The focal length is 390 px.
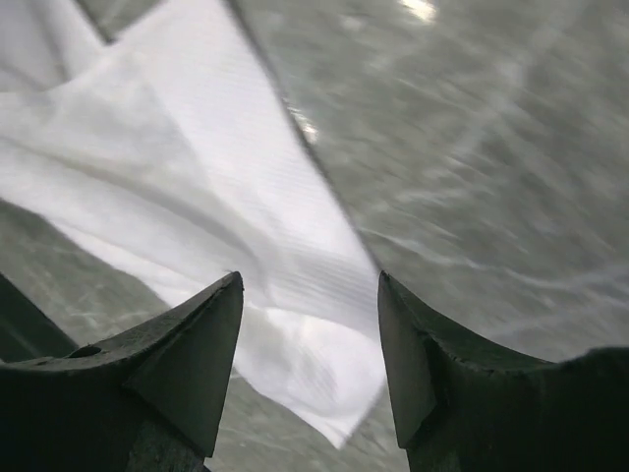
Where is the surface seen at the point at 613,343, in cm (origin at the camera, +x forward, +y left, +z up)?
(23.4, -17.9, -6.7)

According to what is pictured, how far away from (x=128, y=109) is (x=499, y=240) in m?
0.27

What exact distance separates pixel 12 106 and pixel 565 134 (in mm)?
396

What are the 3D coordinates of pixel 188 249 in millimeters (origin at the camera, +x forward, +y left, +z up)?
(308, 107, -12)

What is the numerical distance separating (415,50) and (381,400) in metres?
0.25

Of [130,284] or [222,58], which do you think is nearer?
[222,58]

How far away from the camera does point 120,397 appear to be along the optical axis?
0.202ft

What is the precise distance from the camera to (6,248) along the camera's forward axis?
382mm

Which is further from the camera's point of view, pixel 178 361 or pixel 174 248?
pixel 174 248

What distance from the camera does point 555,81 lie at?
0.19 meters

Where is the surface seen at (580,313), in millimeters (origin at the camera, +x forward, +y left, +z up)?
(233, -157, -48)

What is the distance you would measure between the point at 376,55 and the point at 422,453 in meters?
0.20

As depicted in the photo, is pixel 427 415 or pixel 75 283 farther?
pixel 75 283

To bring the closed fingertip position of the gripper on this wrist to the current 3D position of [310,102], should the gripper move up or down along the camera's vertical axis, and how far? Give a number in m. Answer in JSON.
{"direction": "up", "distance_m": 0.098}

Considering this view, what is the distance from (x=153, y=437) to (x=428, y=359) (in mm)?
55

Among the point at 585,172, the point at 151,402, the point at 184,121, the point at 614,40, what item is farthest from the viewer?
the point at 184,121

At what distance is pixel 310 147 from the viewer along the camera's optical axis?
0.24m

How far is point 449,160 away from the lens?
22.3cm

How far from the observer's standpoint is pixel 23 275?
1.285ft

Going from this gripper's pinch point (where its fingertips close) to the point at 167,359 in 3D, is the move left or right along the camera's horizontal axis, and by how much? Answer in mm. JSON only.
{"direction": "left", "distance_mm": 27}

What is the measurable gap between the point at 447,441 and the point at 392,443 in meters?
0.29

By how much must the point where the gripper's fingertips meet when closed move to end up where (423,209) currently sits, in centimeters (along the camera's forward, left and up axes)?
(9.0, -6.8, 3.4)

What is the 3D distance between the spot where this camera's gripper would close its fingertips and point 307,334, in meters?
0.17

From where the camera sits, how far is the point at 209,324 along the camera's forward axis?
10.8cm

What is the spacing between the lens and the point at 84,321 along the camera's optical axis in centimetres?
38.9

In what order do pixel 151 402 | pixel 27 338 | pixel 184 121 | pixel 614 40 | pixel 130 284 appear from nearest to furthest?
pixel 151 402
pixel 614 40
pixel 184 121
pixel 130 284
pixel 27 338

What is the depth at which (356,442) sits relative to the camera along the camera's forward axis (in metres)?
0.34
